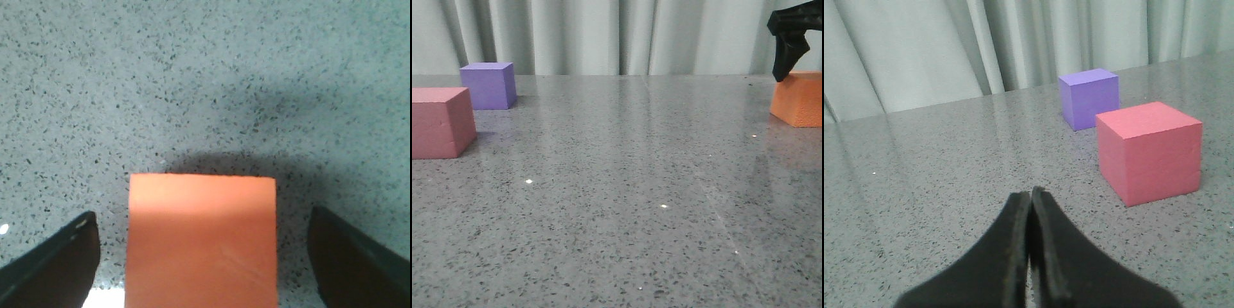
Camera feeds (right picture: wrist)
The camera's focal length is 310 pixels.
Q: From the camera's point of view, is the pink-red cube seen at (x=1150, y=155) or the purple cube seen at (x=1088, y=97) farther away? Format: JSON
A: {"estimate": "purple cube"}
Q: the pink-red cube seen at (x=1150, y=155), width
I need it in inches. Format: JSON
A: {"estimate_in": 3.4}
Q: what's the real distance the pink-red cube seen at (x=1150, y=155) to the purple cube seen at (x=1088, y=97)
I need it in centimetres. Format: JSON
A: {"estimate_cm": 16.6}
